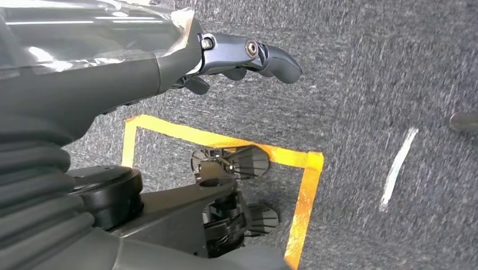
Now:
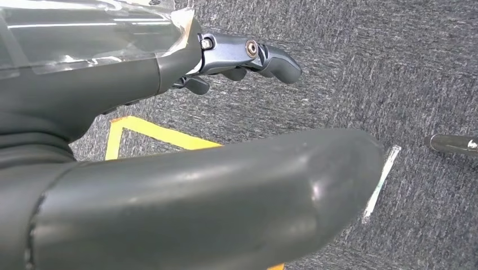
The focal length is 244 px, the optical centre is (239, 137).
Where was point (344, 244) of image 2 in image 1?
[362, 233]
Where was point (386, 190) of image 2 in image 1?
[404, 176]
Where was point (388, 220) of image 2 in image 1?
[408, 206]
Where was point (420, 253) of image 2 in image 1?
[446, 240]
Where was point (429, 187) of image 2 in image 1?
[452, 170]
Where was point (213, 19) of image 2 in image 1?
[216, 13]
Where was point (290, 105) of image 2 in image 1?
[297, 93]
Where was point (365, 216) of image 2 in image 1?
[382, 203]
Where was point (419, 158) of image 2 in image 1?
[439, 140]
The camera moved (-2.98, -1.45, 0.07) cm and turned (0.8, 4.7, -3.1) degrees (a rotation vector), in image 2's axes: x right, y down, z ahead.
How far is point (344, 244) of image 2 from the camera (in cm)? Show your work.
Match in image 1: (362, 233)
Lens distortion: small
Without the rotation = (362, 233) rotated by (-0.8, -4.7, 3.1) degrees = (333, 239)
Disparity in x = 333 - 344 = -11 px
Pixels from centre = 333 - 239 = 94 px
Depth = (focal length * move right - pixels from centre * move ahead) / disparity = (244 * (-2.98) - 94 * 0.07) / (-11) = (-727.12 - 6.58) / (-11) = -733.7 / (-11) = 66.7 cm
